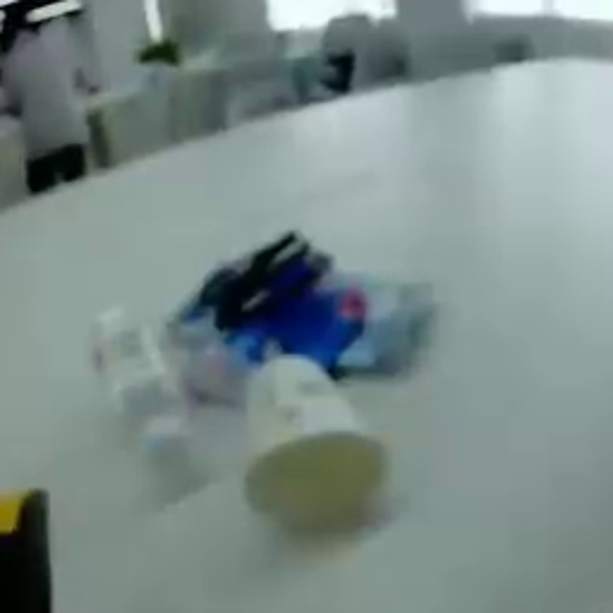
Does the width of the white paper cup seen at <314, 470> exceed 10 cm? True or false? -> false
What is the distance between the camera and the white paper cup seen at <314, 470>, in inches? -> Around 9.6 in.
